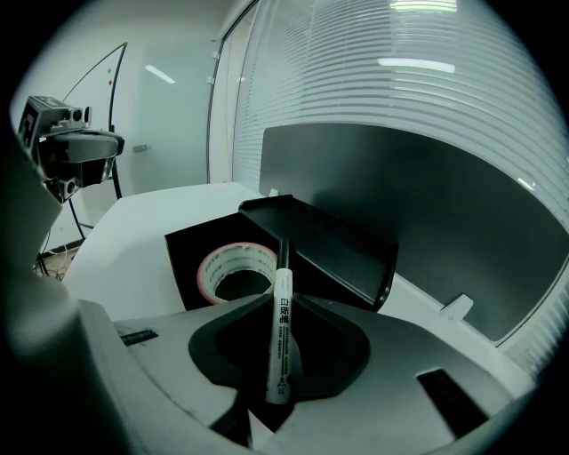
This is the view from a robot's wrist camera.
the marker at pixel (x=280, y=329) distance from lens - 9.4 centimeters.
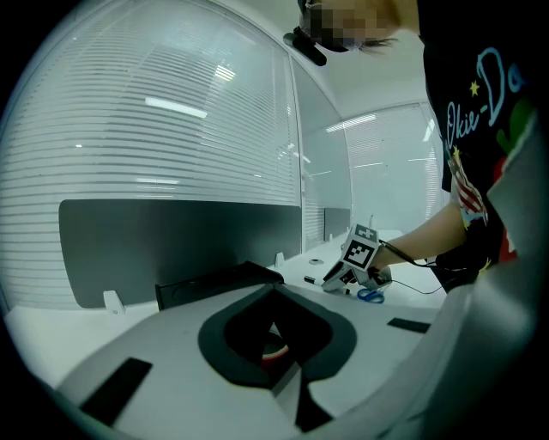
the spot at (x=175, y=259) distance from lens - 25.6 centimeters.
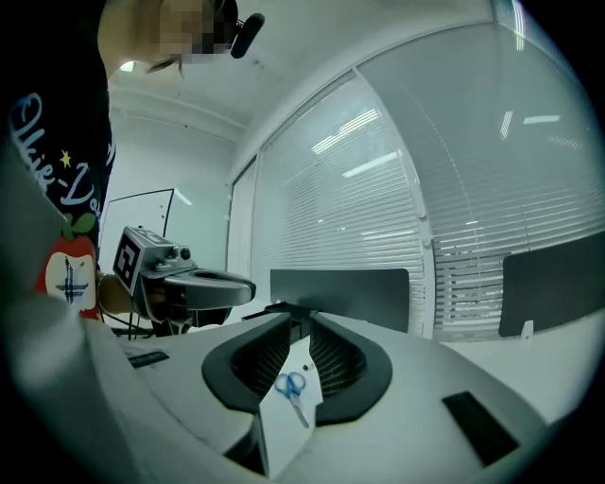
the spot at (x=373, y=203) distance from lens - 53.7 centimeters.
